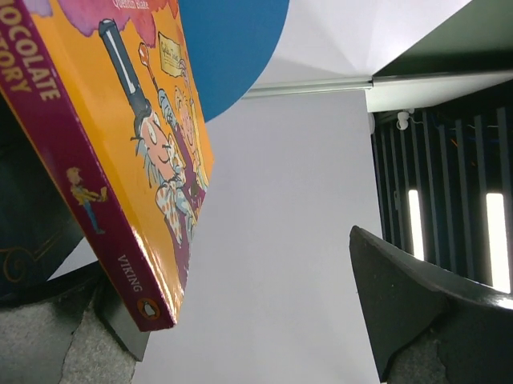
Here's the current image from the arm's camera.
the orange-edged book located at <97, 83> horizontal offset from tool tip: 4 centimeters left
